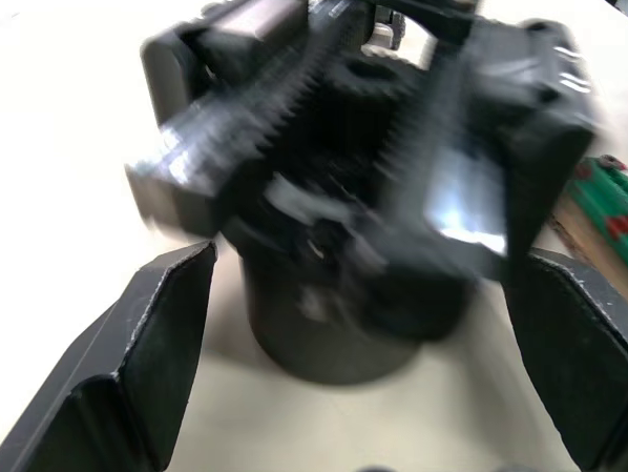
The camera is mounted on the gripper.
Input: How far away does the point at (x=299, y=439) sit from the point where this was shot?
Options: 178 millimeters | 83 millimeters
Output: 83 millimeters
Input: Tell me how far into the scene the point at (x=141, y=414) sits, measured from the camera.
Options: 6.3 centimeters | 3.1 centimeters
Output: 6.3 centimeters
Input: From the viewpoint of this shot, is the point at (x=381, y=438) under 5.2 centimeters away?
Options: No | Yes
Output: No
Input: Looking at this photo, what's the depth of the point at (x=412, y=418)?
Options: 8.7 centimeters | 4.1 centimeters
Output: 8.7 centimeters
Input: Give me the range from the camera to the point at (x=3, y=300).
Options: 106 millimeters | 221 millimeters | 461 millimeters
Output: 106 millimeters
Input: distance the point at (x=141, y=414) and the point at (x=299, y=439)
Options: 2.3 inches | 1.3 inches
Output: 1.3 inches
